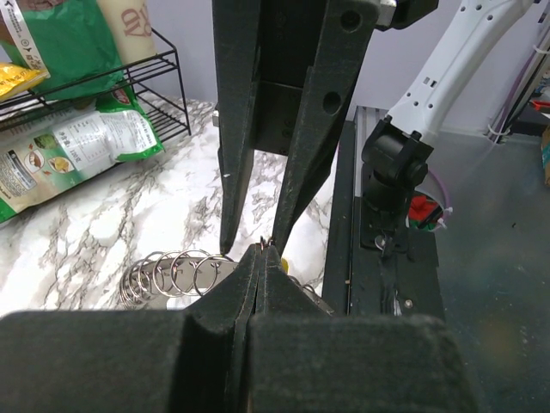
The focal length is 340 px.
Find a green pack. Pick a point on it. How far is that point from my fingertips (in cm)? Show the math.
Where the fingertips would meet: pixel (262, 253), depth ≈ 14.9 cm
Green pack: pixel (50, 154), depth ≈ 47.4 cm
Forward = object depth - fingertip depth = 47.4 - 14.9 = 32.5 cm
Right of the fingertips ≈ -31.7 cm
Down from the fingertips ≈ -9.9 cm
Total distance = √(forward² + right² + down²) = √(32.5² + (-31.7)² + (-9.9)²) = 46.5 cm
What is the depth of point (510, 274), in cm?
48.0
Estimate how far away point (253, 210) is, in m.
0.544
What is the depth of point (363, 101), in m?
0.760
